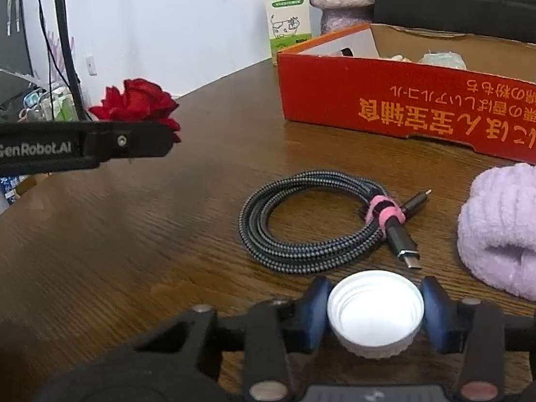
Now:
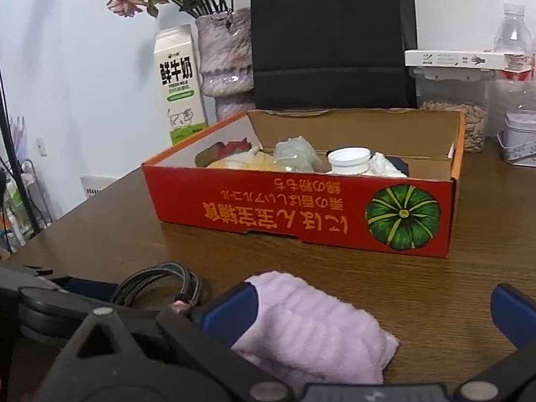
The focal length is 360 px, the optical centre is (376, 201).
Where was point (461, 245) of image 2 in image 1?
out of view
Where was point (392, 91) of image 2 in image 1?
[526, 27]
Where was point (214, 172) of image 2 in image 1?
[390, 64]
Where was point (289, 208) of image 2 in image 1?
[475, 113]
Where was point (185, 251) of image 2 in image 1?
[335, 150]
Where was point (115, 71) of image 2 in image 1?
out of view
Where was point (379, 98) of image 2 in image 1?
[513, 32]
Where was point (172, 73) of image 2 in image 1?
out of view
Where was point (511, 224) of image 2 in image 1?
out of view
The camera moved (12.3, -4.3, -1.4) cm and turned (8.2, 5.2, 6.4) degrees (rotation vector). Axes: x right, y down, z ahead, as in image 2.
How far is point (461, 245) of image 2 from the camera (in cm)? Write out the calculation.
Same point in image 1: out of view, so can't triangulate
Depth ≈ 30.8 cm
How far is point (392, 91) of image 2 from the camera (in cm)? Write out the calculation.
Same point in image 1: (526, 27)
Lens distortion: too large to triangulate
Depth ≈ 48.9 cm
